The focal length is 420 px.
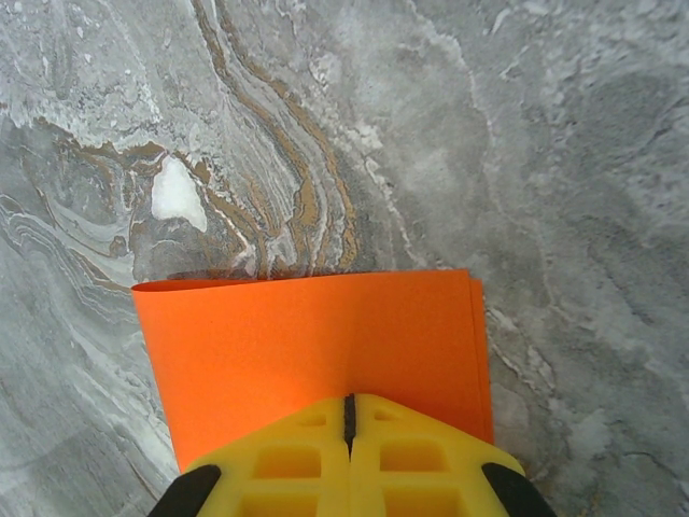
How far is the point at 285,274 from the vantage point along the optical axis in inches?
3.82

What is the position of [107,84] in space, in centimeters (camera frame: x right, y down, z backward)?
(-6.5, -4.8, -11.4)

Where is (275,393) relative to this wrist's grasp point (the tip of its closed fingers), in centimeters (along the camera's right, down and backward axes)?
(-1.8, -0.3, -0.8)

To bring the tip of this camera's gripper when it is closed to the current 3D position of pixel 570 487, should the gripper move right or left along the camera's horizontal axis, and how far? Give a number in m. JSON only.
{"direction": "right", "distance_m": 0.039}

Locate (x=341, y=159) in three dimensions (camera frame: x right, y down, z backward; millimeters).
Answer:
(-1, -20, -83)

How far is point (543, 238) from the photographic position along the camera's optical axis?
0.068 m

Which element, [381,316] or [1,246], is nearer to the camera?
[381,316]

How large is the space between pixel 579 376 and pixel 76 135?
0.145m

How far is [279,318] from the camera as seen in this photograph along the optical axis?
95mm

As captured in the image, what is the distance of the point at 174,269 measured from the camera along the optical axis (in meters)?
0.117

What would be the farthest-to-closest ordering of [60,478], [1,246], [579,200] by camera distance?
[60,478], [1,246], [579,200]

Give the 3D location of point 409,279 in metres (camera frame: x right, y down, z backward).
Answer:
(0.012, 0.004, -0.080)

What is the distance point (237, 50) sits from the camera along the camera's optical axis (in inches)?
3.53

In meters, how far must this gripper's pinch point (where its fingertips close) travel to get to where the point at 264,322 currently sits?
0.029

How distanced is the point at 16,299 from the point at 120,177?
0.098 meters

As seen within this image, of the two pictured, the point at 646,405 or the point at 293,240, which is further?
the point at 293,240

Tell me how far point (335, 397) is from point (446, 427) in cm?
2.6

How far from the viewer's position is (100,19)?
4.30 inches

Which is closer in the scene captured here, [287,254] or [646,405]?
[646,405]

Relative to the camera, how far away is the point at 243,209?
0.324ft

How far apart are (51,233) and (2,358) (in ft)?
0.306

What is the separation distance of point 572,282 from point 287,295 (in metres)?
0.055

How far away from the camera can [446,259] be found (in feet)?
0.252

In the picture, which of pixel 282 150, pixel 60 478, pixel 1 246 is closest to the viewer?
pixel 282 150

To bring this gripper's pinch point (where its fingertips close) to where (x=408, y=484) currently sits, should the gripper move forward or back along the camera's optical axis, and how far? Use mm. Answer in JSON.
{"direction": "back", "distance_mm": 35}

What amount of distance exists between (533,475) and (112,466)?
6.24 inches

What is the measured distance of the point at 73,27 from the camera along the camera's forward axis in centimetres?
11.5
